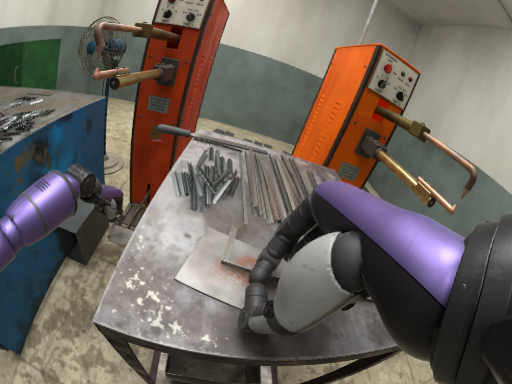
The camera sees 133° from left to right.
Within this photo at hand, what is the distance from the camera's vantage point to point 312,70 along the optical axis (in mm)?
2767

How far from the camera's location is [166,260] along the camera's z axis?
261 millimetres

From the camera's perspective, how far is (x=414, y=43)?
2.365 meters

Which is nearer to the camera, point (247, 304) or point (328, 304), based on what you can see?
point (328, 304)

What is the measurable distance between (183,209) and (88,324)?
80.7 cm

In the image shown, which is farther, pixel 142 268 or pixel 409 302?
pixel 142 268

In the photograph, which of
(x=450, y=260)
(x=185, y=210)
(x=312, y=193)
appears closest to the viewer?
(x=450, y=260)

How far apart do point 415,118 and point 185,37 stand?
3041 millimetres

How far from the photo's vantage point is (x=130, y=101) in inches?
113.99

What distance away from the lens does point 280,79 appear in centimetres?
284.6

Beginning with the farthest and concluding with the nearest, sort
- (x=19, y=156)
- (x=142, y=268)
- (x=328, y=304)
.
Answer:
(x=19, y=156), (x=142, y=268), (x=328, y=304)

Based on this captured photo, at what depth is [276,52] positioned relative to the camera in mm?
2630

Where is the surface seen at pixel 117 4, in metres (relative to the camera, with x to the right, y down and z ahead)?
(-2.092, -2.832, 1.989)

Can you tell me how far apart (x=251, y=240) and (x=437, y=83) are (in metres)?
3.307

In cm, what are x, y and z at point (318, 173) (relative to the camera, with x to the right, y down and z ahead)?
(20.1, -6.0, 69.0)

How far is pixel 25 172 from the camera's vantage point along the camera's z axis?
44.8cm

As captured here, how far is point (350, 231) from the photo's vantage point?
13.5 cm

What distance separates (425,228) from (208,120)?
3.310m

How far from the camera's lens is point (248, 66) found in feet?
8.980

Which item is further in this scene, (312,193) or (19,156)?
(19,156)

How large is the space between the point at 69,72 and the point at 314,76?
3.651 meters

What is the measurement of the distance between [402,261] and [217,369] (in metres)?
0.872

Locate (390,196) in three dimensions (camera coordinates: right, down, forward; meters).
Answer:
(1.878, 0.063, 2.688)
